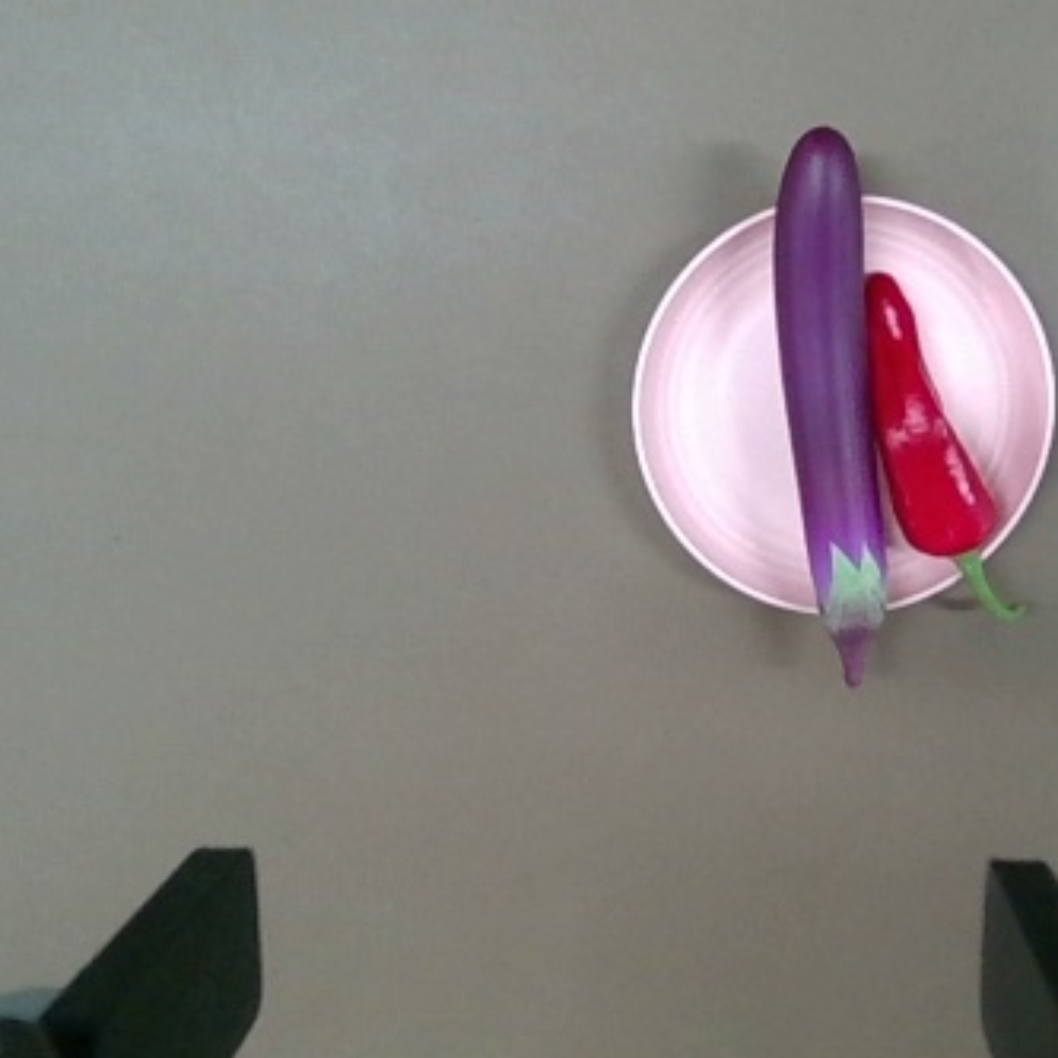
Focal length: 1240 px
**Question:** Ignore everything else; how wide is the purple eggplant, in centimeters? Use a full sentence.
**Answer:** The purple eggplant is approximately 3.7cm in width.

**Question:** So how long's the purple eggplant, in centimeters? Use a full sentence.
**Answer:** The span of the purple eggplant along its longest direction is 25.0cm.

**Question:** Quick one: depth of the pink plate, in centimeters? Use a full sentence.
**Answer:** The range from the camera to the pink plate is 58.8cm.

**Question:** Looking at this photo, what's the depth of the purple eggplant, in centimeters? Use a full sentence.
**Answer:** The purple eggplant lies at roughly 52.6cm from the camera.

